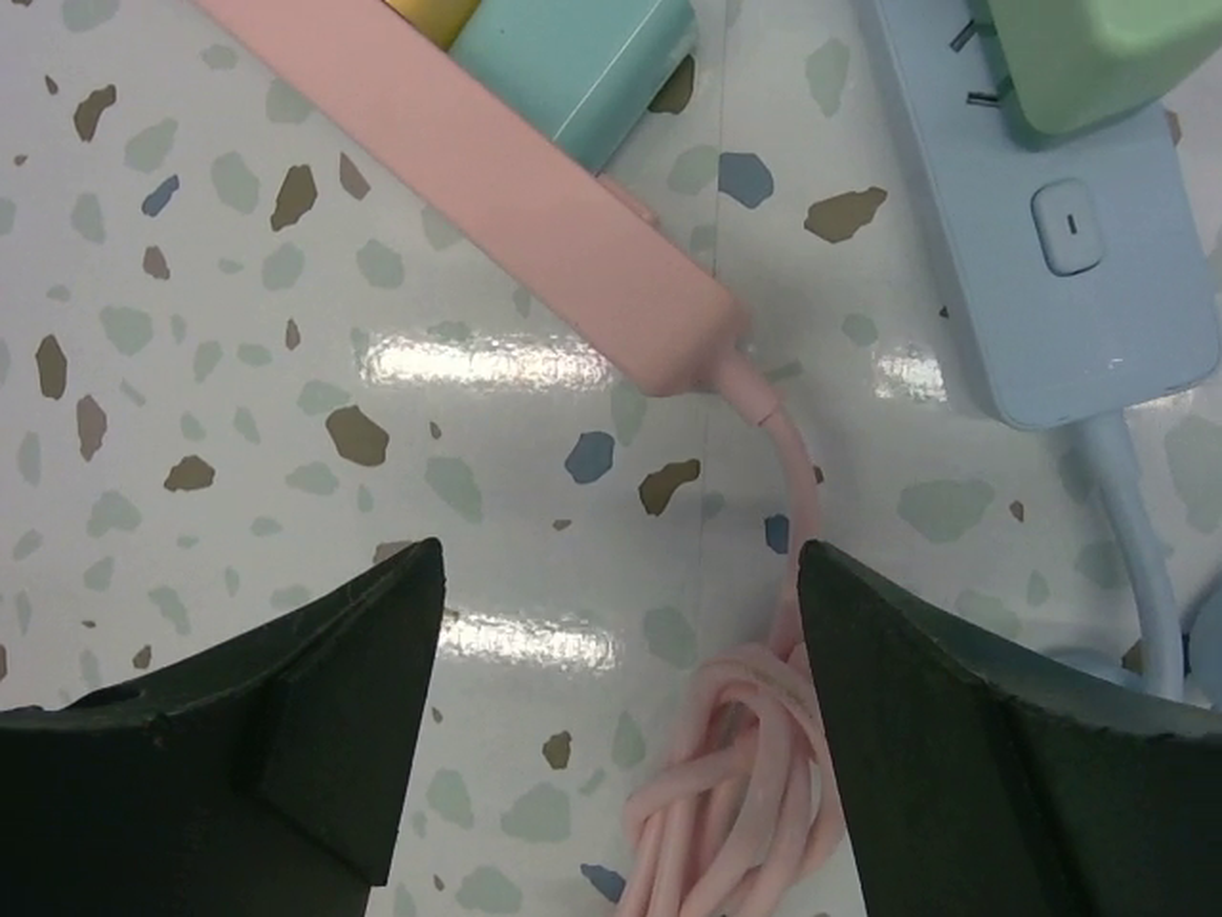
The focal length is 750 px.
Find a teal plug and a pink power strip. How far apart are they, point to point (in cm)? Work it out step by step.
Teal plug: at (577, 58), depth ≈ 17.1 cm
Pink power strip: at (501, 188), depth ≈ 15.6 cm
Difference across the image ≈ 3.9 cm
Depth difference = 17.1 - 15.6 = 1.5 cm
Total distance = sqrt(difference across the image^2 + depth difference^2) = sqrt(3.9^2 + 1.5^2) = 4.2 cm
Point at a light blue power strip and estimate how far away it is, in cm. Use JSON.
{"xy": [1047, 258], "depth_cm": 15.1}
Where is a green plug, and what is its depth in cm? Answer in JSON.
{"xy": [1108, 48], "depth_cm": 10.7}
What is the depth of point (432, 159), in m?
0.16
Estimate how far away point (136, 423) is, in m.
0.24
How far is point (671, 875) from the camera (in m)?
0.19
